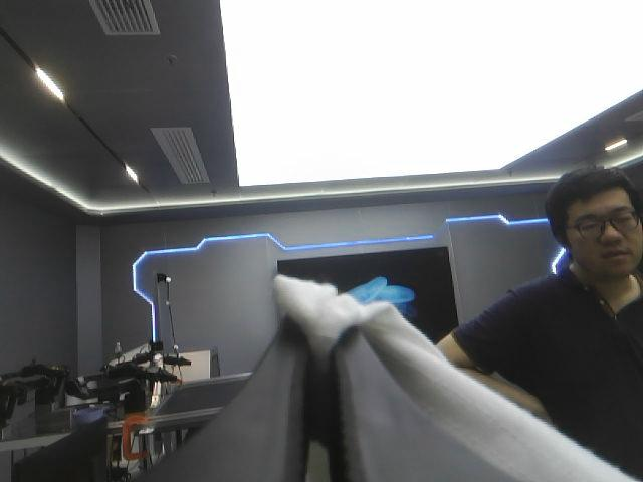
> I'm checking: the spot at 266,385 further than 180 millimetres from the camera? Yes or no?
no
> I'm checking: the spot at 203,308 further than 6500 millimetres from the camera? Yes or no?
no
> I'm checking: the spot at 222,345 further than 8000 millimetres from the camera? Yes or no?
no
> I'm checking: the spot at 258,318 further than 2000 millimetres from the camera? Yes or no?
yes
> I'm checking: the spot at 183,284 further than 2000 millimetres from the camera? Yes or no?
yes
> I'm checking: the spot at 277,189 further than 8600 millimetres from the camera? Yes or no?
no
